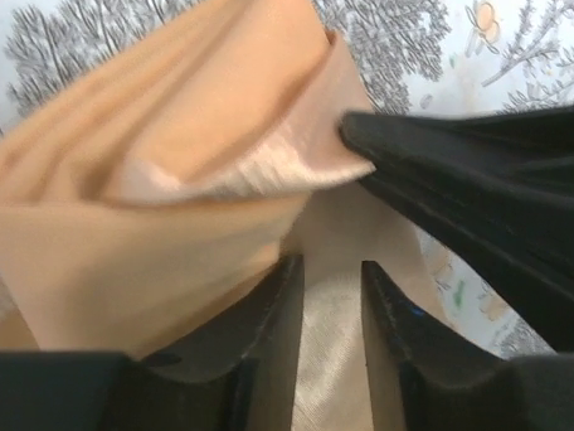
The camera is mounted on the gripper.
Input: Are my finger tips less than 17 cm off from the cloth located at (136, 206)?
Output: yep
